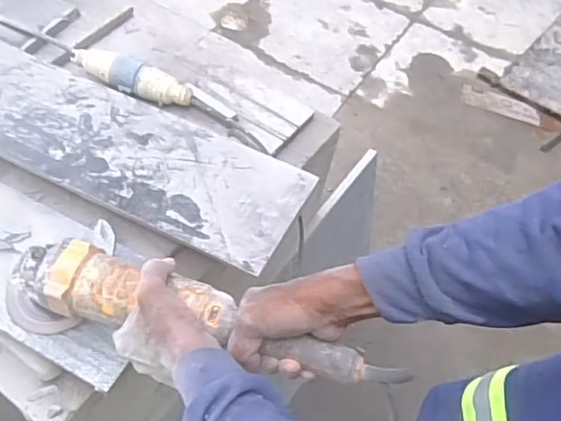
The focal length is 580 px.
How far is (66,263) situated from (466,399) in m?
0.383

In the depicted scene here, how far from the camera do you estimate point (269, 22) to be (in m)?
2.234

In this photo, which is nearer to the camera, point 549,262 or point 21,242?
point 549,262

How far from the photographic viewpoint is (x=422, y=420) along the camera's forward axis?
1.394ft

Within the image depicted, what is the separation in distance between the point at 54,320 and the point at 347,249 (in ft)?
2.875

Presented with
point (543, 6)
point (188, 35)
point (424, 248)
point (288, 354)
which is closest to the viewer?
point (424, 248)

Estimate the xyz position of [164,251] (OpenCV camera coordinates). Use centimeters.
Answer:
(-14.6, 5.2, 72.0)

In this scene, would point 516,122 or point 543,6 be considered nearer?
point 516,122

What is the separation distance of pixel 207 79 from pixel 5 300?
45.9cm

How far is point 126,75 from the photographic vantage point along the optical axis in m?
0.837

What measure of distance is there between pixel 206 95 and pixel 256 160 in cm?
13.8

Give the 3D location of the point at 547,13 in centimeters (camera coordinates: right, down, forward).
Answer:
(112.9, -83.4, 249.5)

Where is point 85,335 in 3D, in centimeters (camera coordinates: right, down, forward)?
(-21.2, 13.6, 62.0)

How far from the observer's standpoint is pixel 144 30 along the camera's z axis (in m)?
0.999

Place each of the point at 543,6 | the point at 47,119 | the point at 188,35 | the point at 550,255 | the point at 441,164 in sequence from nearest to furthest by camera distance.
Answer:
the point at 550,255, the point at 47,119, the point at 441,164, the point at 188,35, the point at 543,6

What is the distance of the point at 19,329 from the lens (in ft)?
2.015

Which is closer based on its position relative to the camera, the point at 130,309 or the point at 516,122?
the point at 130,309

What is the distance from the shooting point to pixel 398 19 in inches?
92.59

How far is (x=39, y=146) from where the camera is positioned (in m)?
0.733

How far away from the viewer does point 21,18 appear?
3.006ft

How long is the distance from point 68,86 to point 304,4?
5.504 feet

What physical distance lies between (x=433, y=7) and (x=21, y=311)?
225.0 centimetres

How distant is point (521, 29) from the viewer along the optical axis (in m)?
2.427
